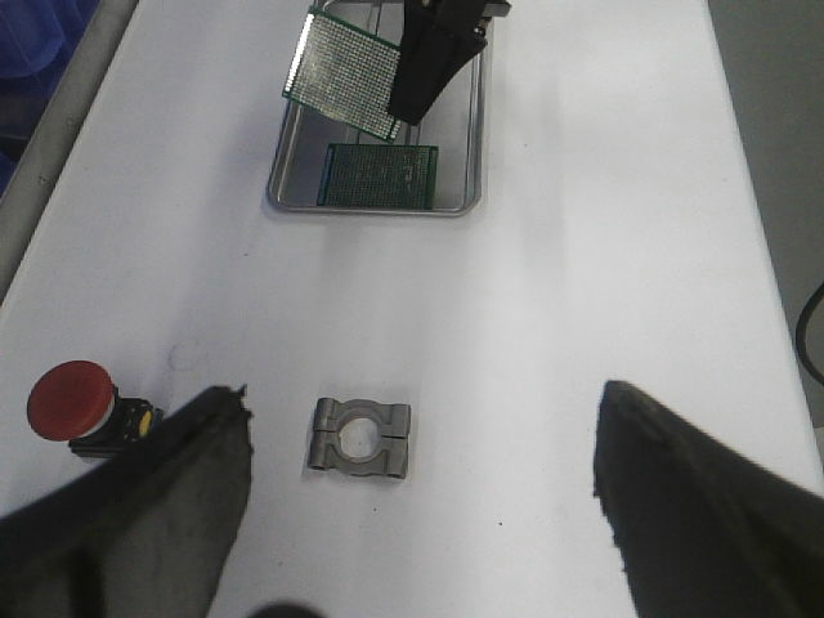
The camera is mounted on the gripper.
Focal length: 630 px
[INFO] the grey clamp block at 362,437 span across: 5.0 centimeters
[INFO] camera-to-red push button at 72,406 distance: 27.8 centimeters
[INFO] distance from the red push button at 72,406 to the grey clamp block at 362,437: 13.8 centimeters
